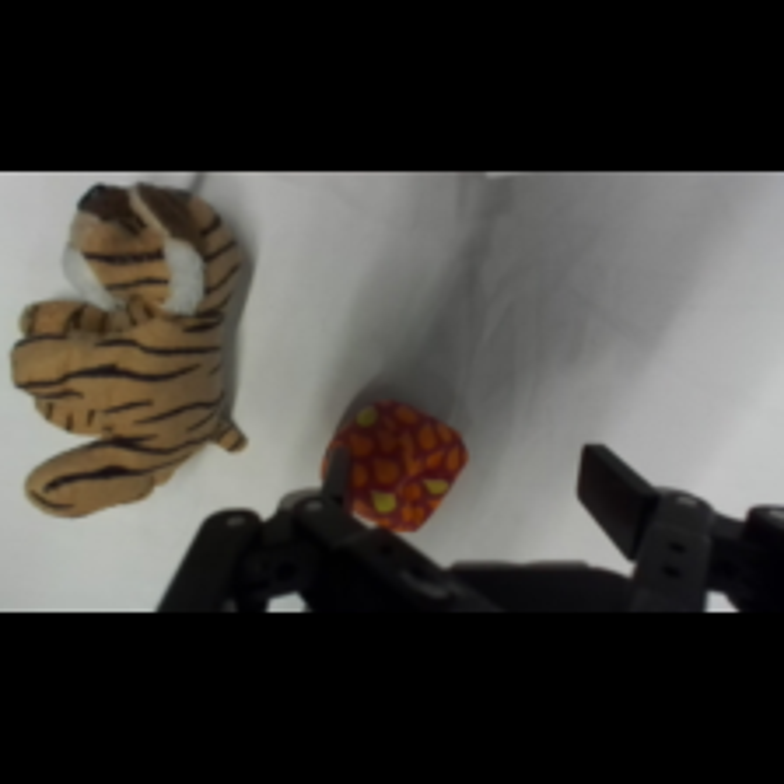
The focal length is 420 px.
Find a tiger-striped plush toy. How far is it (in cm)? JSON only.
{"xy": [131, 376], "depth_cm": 16.4}
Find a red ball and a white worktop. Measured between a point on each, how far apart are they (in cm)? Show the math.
Red ball: pixel (393, 463), depth ≈ 18.3 cm
White worktop: pixel (579, 299), depth ≈ 21.9 cm
Offset across the image ≈ 12.5 cm
Depth offset = 21.9 - 18.3 = 3.6 cm
Straight-line distance = √(offset across the image² + depth offset²) = √(12.5² + 3.6²) = 13.0 cm
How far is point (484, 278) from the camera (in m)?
0.21
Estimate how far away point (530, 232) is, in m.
0.21
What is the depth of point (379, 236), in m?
0.21
